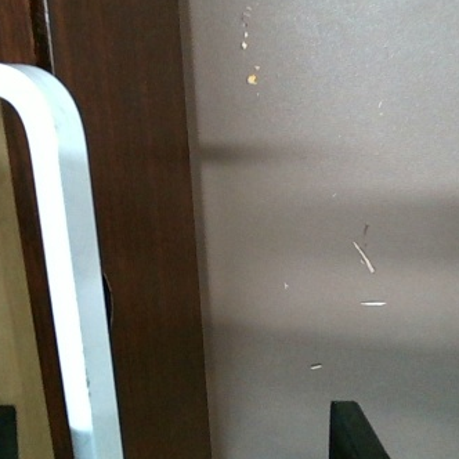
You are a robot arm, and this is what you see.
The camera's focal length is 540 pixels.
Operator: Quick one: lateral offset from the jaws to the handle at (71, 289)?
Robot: Roughly 21 millimetres left for the handle at (71, 289).
